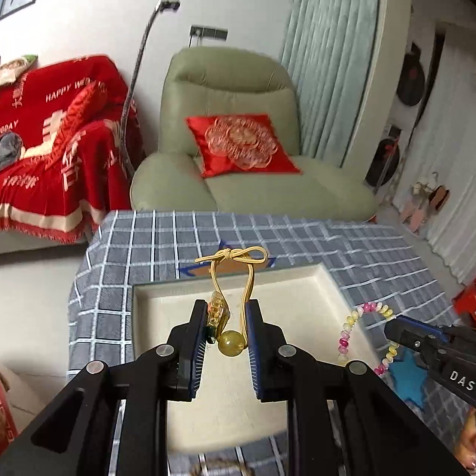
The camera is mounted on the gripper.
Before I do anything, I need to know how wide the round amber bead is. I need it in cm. 1.5 centimetres.
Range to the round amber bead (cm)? 11.3 centimetres.
